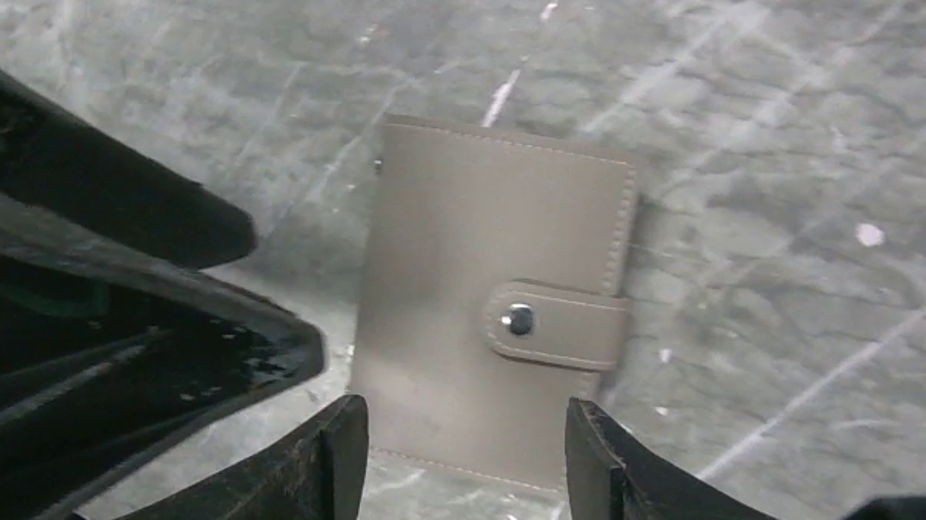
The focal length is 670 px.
Compute the depth of the card holder in camera coordinates. Answer: 19.3 cm.
Before I do anything, I need to know how wide the card holder is. Answer: 8.1 cm.
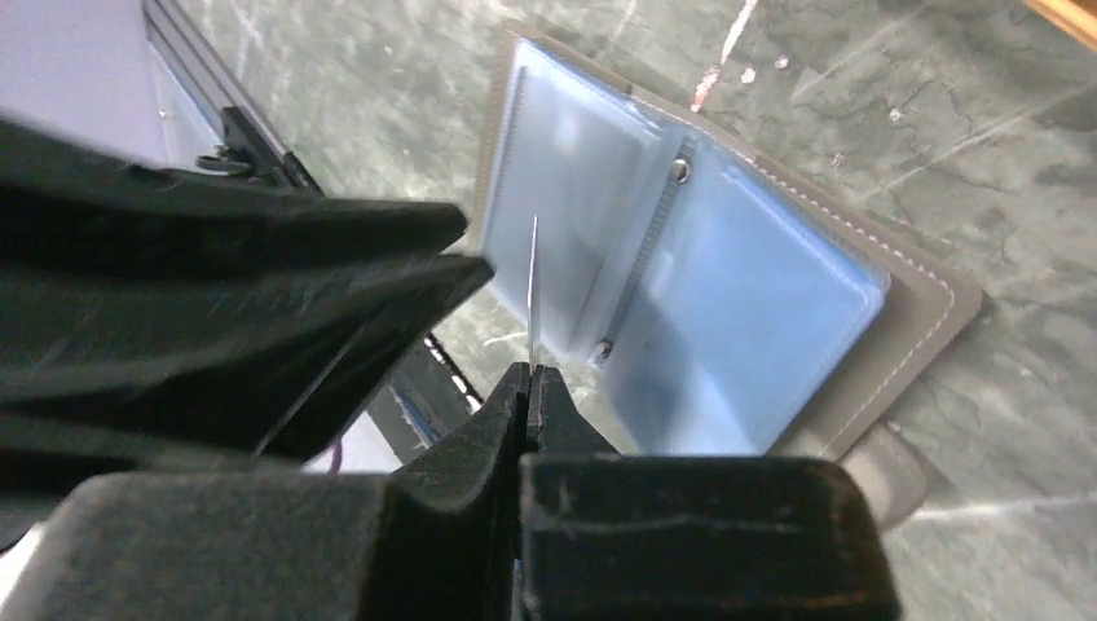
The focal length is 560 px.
Compute the depth of the grey card holder at (756, 316) in camera coordinates. Answer: 13.9 cm.
